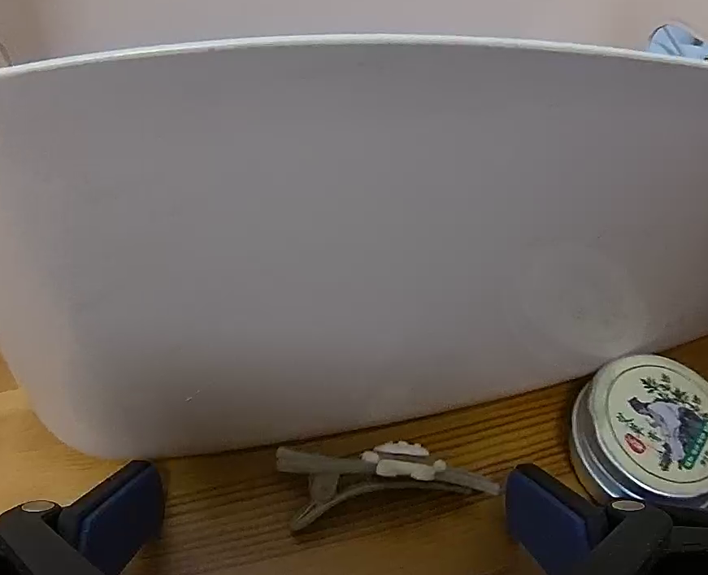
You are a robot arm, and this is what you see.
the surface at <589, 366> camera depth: 18.0 cm
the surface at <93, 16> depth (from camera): 22.9 cm
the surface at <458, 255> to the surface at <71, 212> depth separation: 3.1 cm
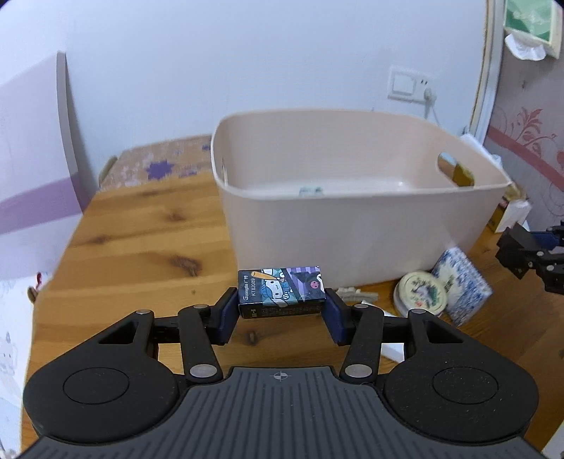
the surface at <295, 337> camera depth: 21.0 cm
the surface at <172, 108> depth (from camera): 51.1 cm
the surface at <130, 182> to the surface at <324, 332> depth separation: 19.7 cm
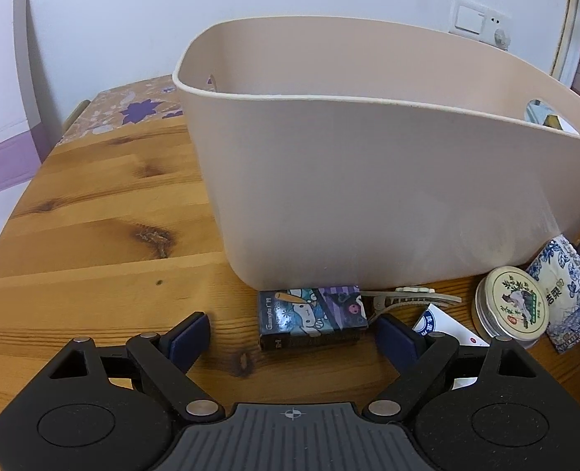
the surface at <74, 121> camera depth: 37.8 cm
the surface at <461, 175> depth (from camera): 9.8 cm
